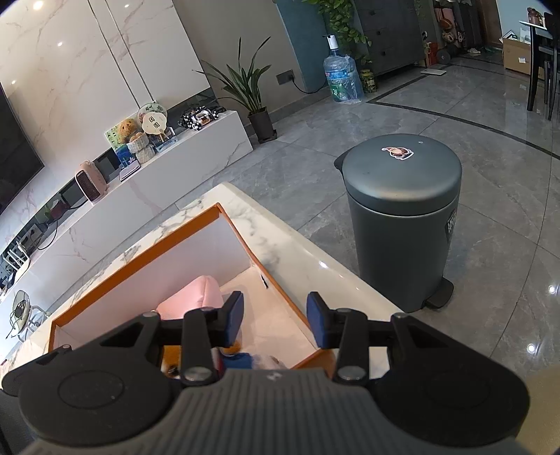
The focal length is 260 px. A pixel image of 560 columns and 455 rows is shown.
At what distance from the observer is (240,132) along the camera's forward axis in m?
1.57

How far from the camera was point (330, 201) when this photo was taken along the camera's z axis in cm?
106.4

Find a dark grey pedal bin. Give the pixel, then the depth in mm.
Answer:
[403,217], 408 mm

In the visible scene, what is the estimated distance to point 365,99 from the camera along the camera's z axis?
180.1 cm

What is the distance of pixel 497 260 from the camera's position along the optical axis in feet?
1.96

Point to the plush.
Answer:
(242, 361)

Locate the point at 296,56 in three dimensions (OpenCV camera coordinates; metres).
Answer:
(0.167, -1.456, 1.767)

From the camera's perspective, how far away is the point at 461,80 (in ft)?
5.71

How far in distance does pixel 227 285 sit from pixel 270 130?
1.55 metres

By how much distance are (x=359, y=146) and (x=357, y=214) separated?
0.477 feet

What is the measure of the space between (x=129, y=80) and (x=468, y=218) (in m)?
1.89

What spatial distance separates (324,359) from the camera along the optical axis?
0.447ft

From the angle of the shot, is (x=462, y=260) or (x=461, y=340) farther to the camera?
(x=462, y=260)

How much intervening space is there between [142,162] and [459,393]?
1667mm

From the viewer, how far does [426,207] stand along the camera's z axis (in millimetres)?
379

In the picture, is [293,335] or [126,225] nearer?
[293,335]

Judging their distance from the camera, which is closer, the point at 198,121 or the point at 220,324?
the point at 220,324

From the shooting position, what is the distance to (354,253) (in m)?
0.84

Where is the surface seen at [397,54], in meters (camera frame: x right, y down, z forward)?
(1.182, -1.760, 1.900)
